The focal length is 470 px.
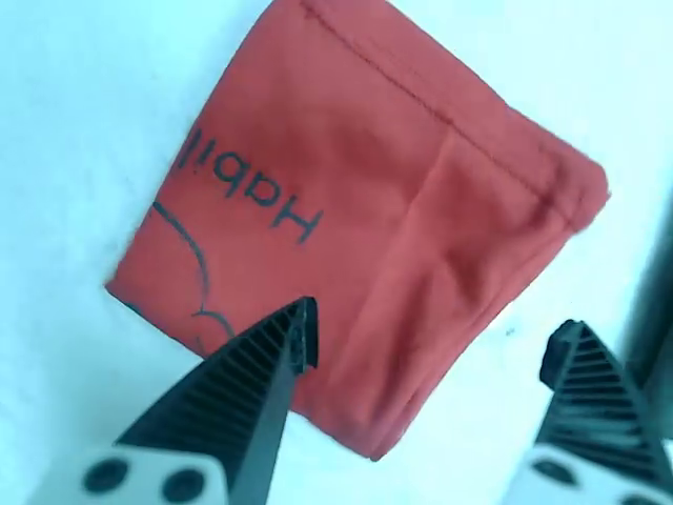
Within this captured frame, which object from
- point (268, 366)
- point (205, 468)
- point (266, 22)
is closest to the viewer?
point (205, 468)

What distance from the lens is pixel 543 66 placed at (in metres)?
0.204

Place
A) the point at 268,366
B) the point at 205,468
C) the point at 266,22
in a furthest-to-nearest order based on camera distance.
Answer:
the point at 266,22
the point at 268,366
the point at 205,468

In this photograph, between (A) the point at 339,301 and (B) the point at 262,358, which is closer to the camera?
(B) the point at 262,358

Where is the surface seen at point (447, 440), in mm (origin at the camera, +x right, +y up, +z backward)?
(52, -96, -243)

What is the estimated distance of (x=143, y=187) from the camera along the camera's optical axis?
0.221m

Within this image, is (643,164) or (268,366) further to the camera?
(643,164)

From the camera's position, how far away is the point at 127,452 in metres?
0.074

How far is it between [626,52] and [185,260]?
0.213 metres

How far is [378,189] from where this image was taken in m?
0.209

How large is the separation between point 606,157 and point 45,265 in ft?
0.874

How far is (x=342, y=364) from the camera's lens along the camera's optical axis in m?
0.222

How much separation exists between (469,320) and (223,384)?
14.4 centimetres

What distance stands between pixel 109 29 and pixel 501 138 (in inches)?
6.97

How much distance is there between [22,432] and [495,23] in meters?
0.307

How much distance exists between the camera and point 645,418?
8.8 centimetres

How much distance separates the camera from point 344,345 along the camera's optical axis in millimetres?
220

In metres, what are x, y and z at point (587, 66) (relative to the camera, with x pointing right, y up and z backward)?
(0.103, 0.080, -0.203)

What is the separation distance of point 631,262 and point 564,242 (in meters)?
0.036

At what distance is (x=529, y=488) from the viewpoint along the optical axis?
0.070 m

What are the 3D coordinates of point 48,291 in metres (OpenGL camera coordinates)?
(-0.146, -0.019, -0.233)

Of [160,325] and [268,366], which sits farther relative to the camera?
[160,325]

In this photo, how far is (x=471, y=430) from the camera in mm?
242
